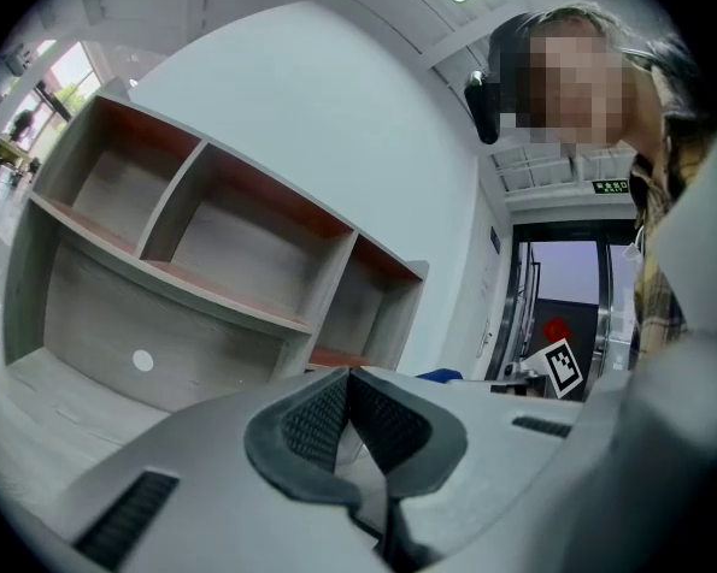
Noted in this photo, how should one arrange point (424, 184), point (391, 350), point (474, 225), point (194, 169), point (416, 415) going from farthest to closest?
point (474, 225) → point (424, 184) → point (391, 350) → point (194, 169) → point (416, 415)

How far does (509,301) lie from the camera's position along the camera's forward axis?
3.811 ft

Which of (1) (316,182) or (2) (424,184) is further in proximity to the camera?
(2) (424,184)

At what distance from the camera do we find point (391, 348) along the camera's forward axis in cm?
47.3

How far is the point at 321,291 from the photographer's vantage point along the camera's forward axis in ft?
1.140

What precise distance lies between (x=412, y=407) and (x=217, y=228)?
16.33 inches

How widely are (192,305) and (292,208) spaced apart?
27.9 centimetres

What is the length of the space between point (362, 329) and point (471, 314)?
696 mm

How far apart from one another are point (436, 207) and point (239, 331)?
29.02 inches

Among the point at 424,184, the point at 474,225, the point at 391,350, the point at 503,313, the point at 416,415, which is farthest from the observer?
the point at 503,313

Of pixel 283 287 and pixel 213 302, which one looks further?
pixel 283 287

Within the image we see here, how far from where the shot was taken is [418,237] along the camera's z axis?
22.86 inches

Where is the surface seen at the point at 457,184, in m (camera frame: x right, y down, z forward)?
(0.454, -0.460, 0.712)

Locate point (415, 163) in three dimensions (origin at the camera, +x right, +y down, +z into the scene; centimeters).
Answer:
(19.8, -42.2, 54.1)

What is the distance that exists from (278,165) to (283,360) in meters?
0.421

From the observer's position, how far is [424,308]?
0.631 metres

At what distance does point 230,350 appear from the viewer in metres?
0.332

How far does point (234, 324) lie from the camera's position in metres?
0.332

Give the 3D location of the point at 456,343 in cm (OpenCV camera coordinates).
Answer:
(47.4, 27.9, 81.4)

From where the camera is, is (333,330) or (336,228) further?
(333,330)

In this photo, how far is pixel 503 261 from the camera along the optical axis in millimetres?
1134

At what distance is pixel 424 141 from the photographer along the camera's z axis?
0.563 meters

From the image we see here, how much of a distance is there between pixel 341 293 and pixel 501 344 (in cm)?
131.6
